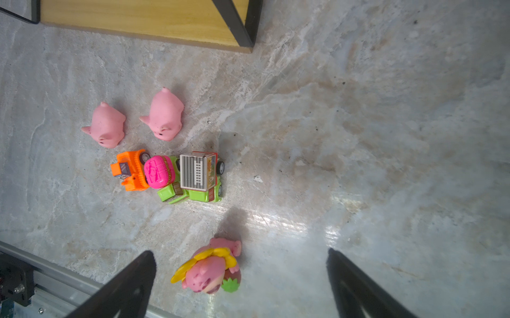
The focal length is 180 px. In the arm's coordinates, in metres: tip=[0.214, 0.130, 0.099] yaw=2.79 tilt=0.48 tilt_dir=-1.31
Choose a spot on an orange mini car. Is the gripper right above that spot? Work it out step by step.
Orange mini car: at (128, 168)
Going straight down, the gripper lands at: (265, 204)
Offset right in the image ≈ -0.144 m
Offset up in the image ≈ 0.032 m
Image right, in the arm's axes = (cos(yaw), sin(yaw)) = (cos(2.79), sin(2.79)) = (-0.939, 0.344)
Image up, in the arm's axes = (-sin(yaw), cos(yaw)) = (-0.344, -0.939)
Move = offset right · image right + offset up · image up = -0.144 · (-0.939, 0.344) + 0.032 · (-0.344, -0.939) = (0.124, -0.080) m
Target = tip + move = (0.214, 0.130) + (0.124, -0.080) = (0.338, 0.050) m
Length of the move = √(0.124² + (-0.080)²) = 0.148 m
Lined up (within 0.02 m)? 0.148 ≥ 0.02, so no
